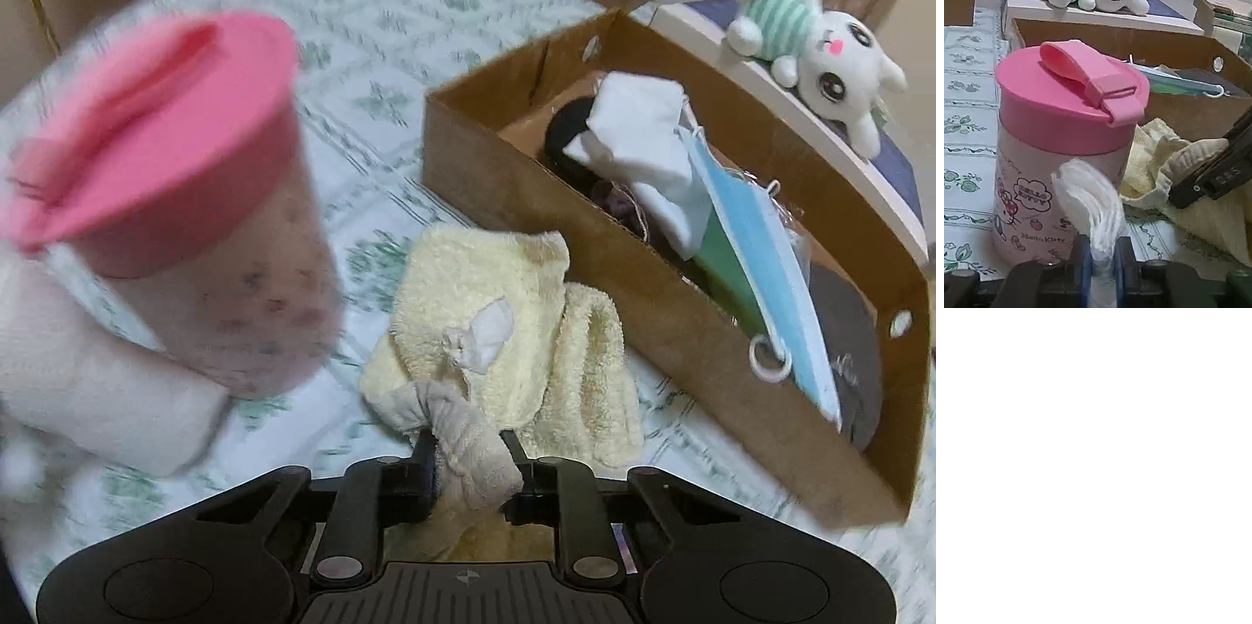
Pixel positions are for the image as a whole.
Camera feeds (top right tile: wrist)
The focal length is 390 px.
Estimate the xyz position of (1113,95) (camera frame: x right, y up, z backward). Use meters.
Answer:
(0.008, 0.029, -0.195)

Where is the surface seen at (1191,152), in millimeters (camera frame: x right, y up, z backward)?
(75, 2, -310)

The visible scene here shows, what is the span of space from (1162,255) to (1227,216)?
5.8cm

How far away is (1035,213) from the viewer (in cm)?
23.2

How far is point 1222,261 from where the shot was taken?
11.79 inches

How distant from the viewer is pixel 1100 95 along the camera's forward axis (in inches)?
7.53

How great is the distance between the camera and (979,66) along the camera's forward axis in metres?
0.510

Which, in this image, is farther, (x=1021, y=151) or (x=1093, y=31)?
(x=1093, y=31)

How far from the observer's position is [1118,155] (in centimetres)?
22.1

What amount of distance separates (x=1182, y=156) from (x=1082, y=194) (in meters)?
0.170

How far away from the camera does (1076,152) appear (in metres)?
0.207

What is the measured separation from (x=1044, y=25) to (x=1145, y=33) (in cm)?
15.6

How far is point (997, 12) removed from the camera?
2.389ft

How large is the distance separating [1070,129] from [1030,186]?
0.154 feet

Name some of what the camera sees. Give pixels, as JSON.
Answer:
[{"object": "pink cup", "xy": [1063, 152]}]

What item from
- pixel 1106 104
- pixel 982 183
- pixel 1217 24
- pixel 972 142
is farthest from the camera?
pixel 1217 24

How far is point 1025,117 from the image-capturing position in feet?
0.662

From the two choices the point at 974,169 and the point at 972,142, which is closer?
the point at 974,169
